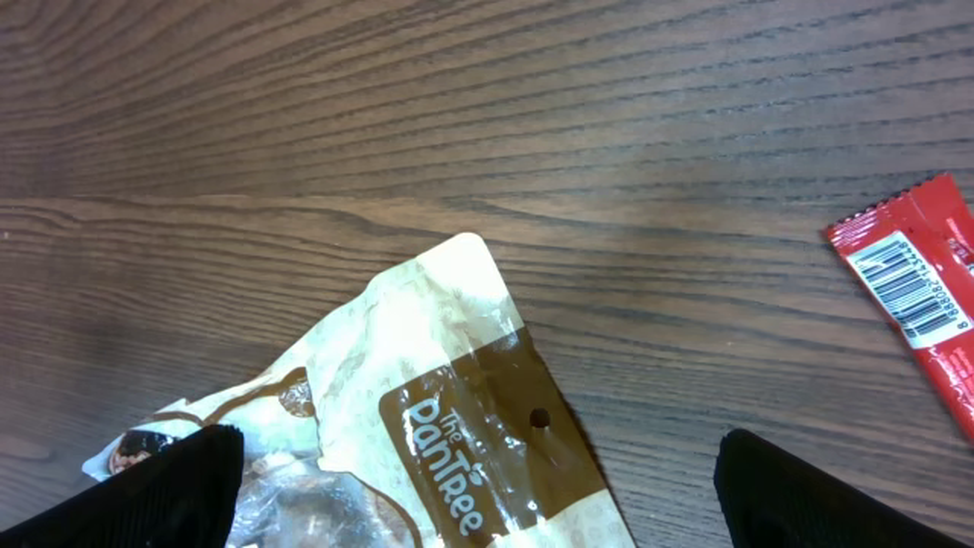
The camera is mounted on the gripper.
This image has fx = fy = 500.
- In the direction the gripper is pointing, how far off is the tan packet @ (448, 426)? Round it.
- Approx. 7 centimetres
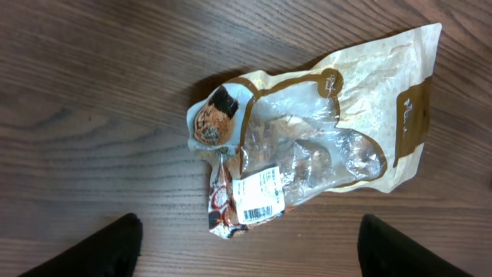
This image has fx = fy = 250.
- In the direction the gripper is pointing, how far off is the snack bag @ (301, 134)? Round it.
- Approx. 11 centimetres
